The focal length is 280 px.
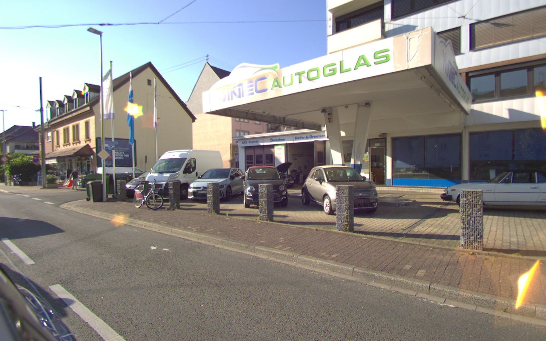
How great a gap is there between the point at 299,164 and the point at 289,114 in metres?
10.7

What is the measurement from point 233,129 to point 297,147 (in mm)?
19344

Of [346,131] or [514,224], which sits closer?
[514,224]

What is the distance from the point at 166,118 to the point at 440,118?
2827 centimetres

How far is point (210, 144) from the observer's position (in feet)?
145

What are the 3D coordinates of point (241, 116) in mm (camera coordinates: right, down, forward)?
(-1198, -2266, 12570)

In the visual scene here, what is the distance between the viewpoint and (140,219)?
29.0 ft

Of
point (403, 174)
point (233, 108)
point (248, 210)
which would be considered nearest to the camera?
point (248, 210)

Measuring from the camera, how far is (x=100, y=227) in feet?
27.3

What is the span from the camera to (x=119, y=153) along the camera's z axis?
95.1 ft

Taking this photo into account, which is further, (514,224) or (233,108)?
(233,108)

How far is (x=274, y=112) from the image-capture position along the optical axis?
43.7 ft

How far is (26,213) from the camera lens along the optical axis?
1137cm

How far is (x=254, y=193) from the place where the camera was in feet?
32.4

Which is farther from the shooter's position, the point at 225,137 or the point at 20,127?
the point at 20,127

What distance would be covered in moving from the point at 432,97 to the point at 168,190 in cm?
1072

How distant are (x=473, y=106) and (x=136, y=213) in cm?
1535

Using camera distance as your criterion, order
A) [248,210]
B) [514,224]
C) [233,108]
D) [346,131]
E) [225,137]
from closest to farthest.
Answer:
[514,224]
[248,210]
[233,108]
[346,131]
[225,137]

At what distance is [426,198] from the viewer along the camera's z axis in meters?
12.3

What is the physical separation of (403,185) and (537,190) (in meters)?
8.22

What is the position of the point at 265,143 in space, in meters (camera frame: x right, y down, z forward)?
(-0.24, -2.04, 23.14)

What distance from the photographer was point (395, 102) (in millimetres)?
11710

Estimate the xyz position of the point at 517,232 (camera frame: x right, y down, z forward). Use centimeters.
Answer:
(503, 124, 573)
